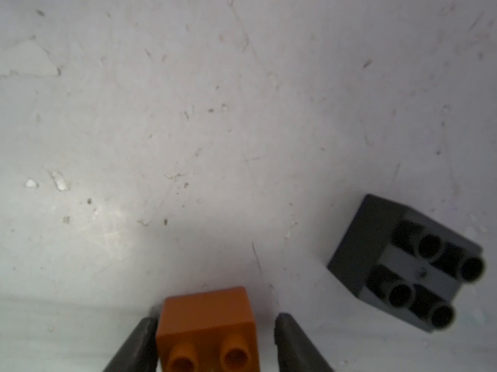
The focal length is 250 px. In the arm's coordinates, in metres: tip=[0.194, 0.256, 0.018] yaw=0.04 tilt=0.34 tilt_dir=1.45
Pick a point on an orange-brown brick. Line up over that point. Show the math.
Orange-brown brick: pixel (209, 354)
Spot straight below the gripper: (216, 329)
Gap right in the picture ≈ -0.003 m
Gap up in the picture ≈ 0.003 m
Picture right, in the arm's axes = (cos(yaw), sin(yaw)) = (cos(0.04), sin(0.04)) = (0.999, 0.040)
Picture up, in the arm's axes = (-sin(yaw), cos(yaw)) = (-0.040, 0.999)
Move = gap right × picture right + gap up × picture up = -0.003 × (0.999, 0.040) + 0.003 × (-0.040, 0.999) = (-0.003, 0.003) m
Goal = tip + move = (0.194, 0.256) + (-0.003, 0.003) = (0.191, 0.259) m
Length of the move = √((-0.003)² + 0.003²) = 0.004 m
Lined up to begin with (within 0.02 m)? 0.004 < 0.02, so yes
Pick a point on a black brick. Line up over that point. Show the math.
Black brick: pixel (402, 262)
Spot straight below the gripper: (216, 329)
Gap right in the picture ≈ 0.057 m
Gap up in the picture ≈ 0.031 m
Picture right, in the arm's axes = (cos(yaw), sin(yaw)) = (cos(0.04), sin(0.04)) = (0.999, 0.040)
Picture up, in the arm's axes = (-sin(yaw), cos(yaw)) = (-0.040, 0.999)
Move = gap right × picture right + gap up × picture up = 0.057 × (0.999, 0.040) + 0.031 × (-0.040, 0.999) = (0.056, 0.033) m
Goal = tip + move = (0.194, 0.256) + (0.056, 0.033) = (0.250, 0.289) m
Length of the move = √(0.056² + 0.033²) = 0.065 m
Lined up to begin with (within 0.02 m)? 0.065 ≥ 0.02, so no
